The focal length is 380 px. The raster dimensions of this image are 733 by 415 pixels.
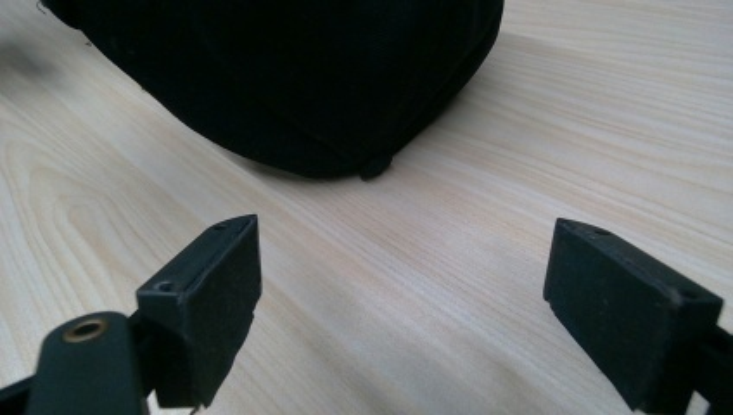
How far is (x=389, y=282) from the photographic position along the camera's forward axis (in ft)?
0.473

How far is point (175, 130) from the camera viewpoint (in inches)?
8.77

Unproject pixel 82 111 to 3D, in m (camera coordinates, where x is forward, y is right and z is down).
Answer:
(0.249, -0.190, -0.064)

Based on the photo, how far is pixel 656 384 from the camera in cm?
6.5

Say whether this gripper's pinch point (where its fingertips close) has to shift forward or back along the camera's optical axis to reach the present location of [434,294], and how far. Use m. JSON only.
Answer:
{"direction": "forward", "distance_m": 0.027}

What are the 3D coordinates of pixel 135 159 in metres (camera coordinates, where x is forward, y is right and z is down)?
(0.209, -0.129, -0.026)

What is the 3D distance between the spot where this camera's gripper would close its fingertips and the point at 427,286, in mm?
40

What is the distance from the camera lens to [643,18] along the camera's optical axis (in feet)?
0.843

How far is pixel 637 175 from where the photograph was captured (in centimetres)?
16.7

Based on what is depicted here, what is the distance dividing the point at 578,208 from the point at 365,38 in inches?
4.42

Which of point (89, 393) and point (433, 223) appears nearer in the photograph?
point (89, 393)

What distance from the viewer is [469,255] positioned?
0.149m

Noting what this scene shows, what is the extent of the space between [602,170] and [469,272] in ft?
0.280

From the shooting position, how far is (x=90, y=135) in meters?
0.229

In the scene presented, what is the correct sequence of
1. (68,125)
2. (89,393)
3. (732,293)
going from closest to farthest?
(89,393) < (732,293) < (68,125)

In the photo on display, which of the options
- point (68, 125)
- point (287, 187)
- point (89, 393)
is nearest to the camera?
point (89, 393)

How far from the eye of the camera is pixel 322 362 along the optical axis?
127 mm

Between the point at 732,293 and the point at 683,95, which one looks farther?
the point at 683,95

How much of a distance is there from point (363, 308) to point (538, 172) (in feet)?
0.340

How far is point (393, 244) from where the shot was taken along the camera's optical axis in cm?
15.6

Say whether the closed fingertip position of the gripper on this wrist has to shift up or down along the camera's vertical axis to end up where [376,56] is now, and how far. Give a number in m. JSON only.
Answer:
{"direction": "up", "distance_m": 0.066}

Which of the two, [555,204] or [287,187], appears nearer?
[555,204]

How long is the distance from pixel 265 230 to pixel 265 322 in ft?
0.142

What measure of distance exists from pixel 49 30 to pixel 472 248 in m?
0.440

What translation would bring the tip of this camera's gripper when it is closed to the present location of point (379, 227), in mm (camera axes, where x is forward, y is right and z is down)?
(50, -3, 2)

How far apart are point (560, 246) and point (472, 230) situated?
6.6 centimetres

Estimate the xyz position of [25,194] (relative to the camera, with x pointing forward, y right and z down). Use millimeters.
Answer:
(199, -182, -7)
